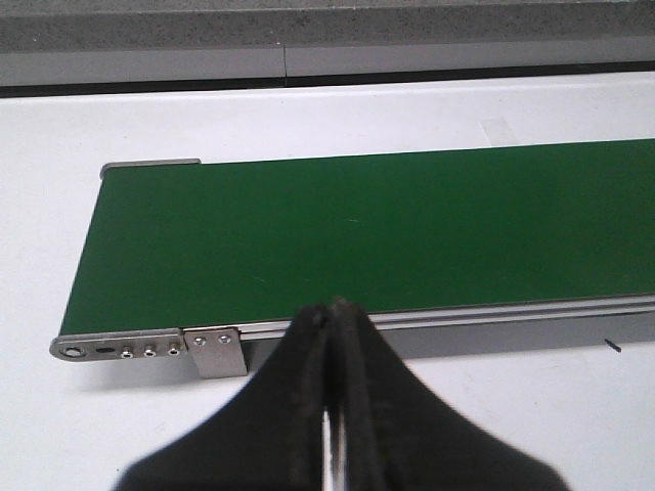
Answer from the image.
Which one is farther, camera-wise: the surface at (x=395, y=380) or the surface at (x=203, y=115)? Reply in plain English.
The surface at (x=203, y=115), it's more distant.
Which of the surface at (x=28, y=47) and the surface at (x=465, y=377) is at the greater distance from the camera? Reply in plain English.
The surface at (x=28, y=47) is further away.
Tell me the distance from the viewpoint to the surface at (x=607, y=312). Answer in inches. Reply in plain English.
13.6 in, roughly.
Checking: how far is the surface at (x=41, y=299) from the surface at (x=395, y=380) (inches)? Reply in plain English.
15.9 in
